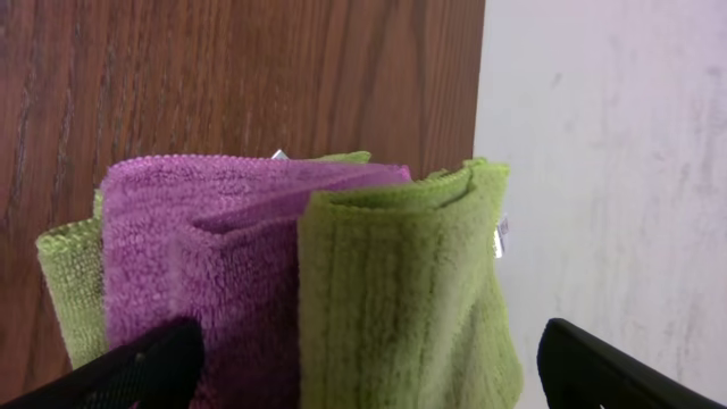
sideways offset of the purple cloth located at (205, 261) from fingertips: 4.2 centimeters to the left
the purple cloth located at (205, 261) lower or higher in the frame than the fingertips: higher
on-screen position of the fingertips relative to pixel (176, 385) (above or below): above
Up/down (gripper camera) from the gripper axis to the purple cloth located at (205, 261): up
